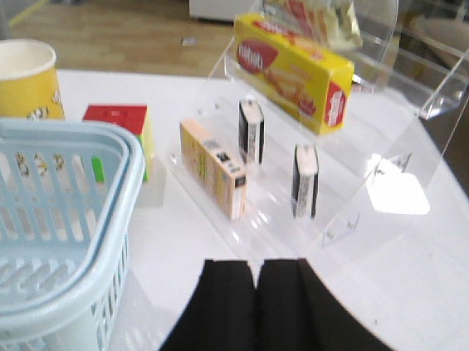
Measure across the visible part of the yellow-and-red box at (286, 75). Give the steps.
Physical size: about 8.7 cm
Edge pixels: (273, 100), (307, 38)
Size in the image = sqrt((307 - 273)^2 + (100 - 38)^2) = 71 px
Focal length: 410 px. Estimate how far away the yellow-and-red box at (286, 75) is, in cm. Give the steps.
Distance from the camera = focal length * physical size / size in the image = 410 * 8.7 / 71 = 50.2 cm
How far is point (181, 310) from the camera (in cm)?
46.8
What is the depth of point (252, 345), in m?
0.081
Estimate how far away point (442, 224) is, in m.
0.600
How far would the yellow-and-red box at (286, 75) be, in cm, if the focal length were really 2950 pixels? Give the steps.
Distance from the camera = focal length * physical size / size in the image = 2950 * 8.7 / 71 = 361.5 cm
